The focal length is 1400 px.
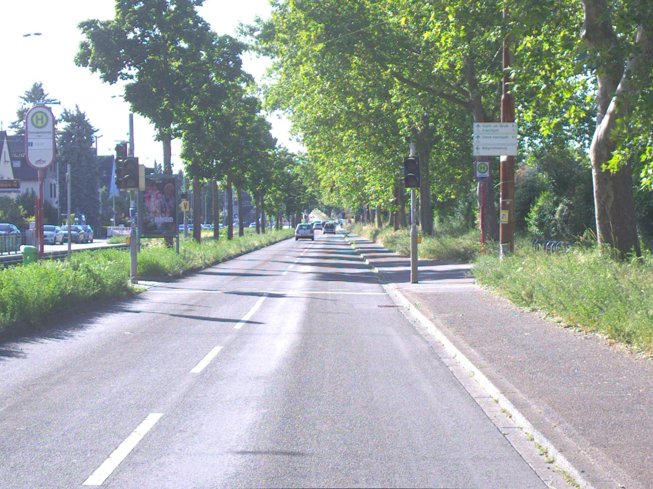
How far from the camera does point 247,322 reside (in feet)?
66.6

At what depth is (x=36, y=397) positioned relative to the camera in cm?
1192

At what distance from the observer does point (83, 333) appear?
18.5 meters

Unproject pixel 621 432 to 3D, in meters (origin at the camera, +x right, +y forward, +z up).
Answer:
(2.00, 9.46, -1.27)

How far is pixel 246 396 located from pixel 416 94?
1626 inches

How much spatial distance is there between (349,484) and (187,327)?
38.1ft

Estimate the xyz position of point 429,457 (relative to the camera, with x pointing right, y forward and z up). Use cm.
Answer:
(67, 913, -138)

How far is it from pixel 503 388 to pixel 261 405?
7.39 ft

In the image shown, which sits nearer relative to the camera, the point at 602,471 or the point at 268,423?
the point at 602,471

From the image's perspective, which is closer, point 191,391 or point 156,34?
point 191,391

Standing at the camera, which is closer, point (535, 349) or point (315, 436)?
point (315, 436)

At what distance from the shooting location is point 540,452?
923cm

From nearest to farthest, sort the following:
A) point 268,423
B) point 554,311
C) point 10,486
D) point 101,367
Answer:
point 10,486
point 268,423
point 101,367
point 554,311

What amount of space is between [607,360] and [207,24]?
3573 centimetres

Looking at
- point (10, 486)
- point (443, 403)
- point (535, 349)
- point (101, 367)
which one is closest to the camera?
point (10, 486)

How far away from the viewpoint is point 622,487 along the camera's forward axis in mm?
7748

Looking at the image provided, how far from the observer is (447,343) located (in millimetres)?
17278

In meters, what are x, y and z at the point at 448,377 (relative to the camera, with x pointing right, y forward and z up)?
(1.18, 13.52, -1.29)

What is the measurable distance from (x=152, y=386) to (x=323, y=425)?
2.97 meters

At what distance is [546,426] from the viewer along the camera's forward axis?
9.92 meters

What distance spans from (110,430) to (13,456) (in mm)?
1206

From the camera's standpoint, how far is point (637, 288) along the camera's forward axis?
54.8 ft

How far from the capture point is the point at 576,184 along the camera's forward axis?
61.1 meters
